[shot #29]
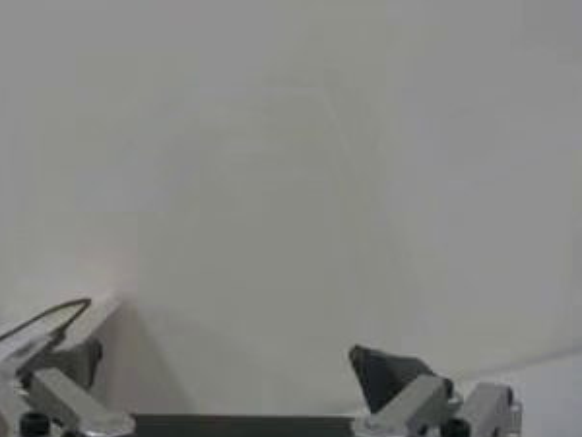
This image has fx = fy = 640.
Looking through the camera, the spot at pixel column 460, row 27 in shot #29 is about 0.631 meters away.
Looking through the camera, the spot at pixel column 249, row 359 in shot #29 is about 0.713 meters away.
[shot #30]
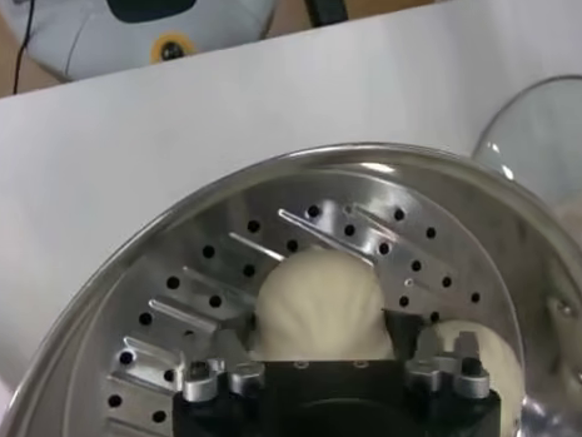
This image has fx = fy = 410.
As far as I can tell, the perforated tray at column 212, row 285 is 0.225 meters from the camera.
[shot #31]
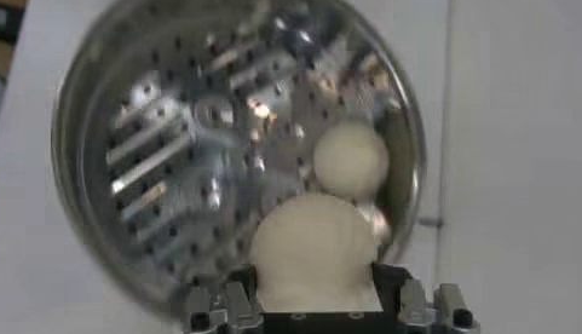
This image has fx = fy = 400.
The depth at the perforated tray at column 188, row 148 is 0.362 meters.
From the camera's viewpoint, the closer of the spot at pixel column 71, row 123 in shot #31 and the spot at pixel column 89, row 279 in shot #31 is the spot at pixel column 71, row 123 in shot #31.
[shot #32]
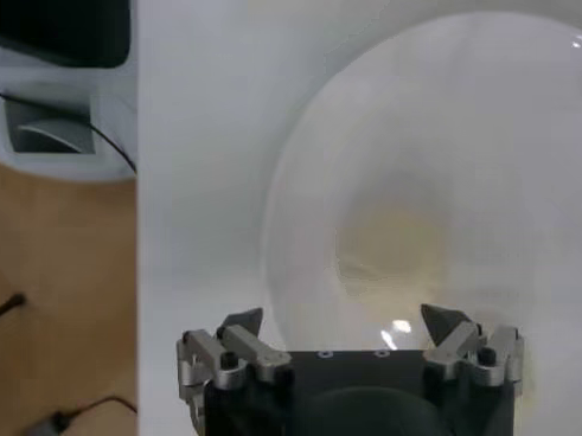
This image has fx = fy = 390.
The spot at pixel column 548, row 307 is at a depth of 0.272 meters.
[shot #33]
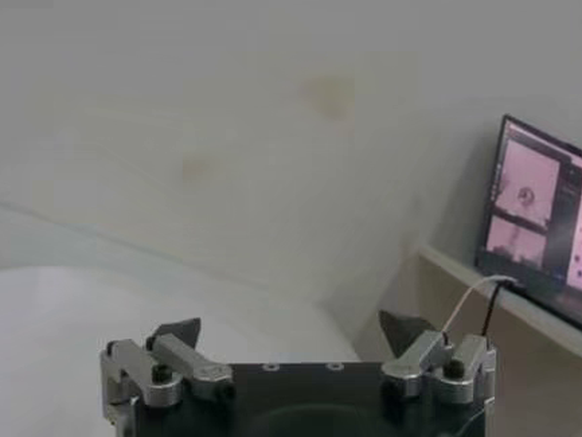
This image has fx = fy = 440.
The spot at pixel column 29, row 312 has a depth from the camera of 0.371 meters.
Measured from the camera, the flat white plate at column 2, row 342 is 0.324 meters away.
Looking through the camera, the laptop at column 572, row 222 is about 0.765 meters away.
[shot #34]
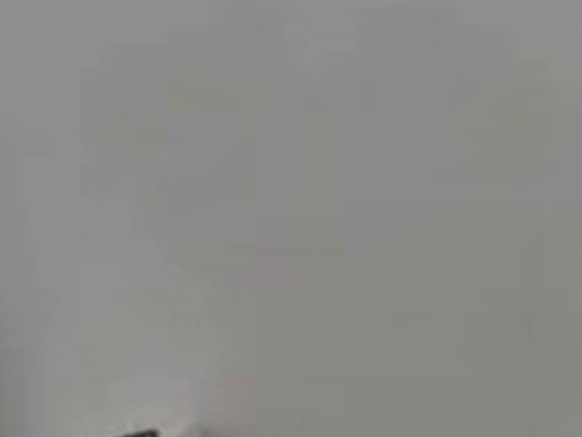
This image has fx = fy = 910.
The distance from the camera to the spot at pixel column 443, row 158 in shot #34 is 0.642 meters.
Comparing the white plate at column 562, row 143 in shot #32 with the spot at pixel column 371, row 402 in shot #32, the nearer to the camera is the spot at pixel column 371, row 402 in shot #32.
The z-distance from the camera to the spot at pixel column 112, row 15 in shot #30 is 0.813 meters.
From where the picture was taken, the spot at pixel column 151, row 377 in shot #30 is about 0.221 meters away.
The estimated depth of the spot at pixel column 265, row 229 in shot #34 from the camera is 0.679 meters.
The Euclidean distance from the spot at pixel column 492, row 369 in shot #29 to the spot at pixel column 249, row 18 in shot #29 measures 0.436 meters.
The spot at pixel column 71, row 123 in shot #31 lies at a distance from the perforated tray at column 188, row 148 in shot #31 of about 0.098 meters.
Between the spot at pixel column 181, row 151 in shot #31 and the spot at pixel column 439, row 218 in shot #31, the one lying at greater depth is the spot at pixel column 439, row 218 in shot #31.
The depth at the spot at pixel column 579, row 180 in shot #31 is 0.426 meters.
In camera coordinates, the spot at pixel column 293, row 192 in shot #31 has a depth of 0.380 meters.
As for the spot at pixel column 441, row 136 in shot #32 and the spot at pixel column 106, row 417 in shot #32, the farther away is the spot at pixel column 106, row 417 in shot #32.
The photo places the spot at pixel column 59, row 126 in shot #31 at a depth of 0.272 meters.
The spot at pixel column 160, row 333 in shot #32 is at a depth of 0.298 meters.
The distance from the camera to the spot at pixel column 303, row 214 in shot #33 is 0.726 meters.
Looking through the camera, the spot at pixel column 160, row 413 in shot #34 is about 0.714 meters away.
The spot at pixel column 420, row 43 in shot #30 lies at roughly 0.414 meters from the camera.
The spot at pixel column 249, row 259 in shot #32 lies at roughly 0.291 meters from the camera.
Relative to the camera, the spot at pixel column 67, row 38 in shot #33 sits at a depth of 0.596 meters.
